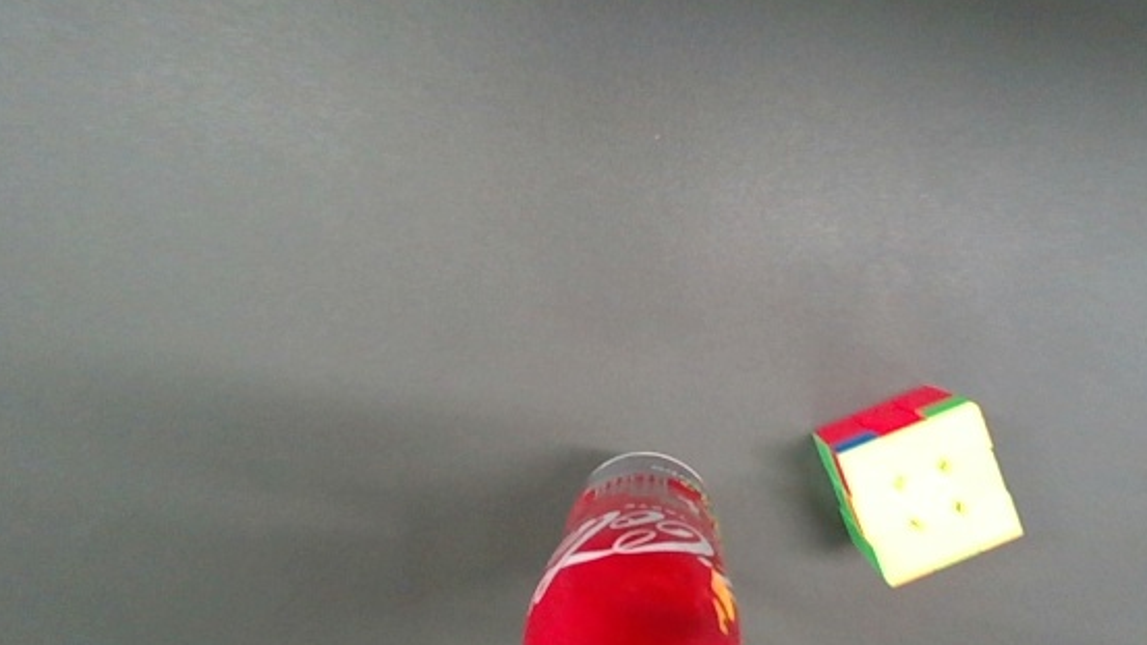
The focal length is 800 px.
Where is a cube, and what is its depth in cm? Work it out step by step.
Location: (909, 461)
Endpoints: (888, 402), (950, 565)
Size in pixels = sqrt((950 - 888)**2 + (565 - 402)**2) = 174 px
Actual size ~ 7.2 cm
Depth = focal length * actual size / size in pixels = 800 * 7.2 / 174 = 33.1 cm
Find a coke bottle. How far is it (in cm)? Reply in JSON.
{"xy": [633, 610], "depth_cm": 16.5}
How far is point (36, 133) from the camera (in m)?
0.328
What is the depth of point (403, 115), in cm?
33.0
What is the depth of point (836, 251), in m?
0.343
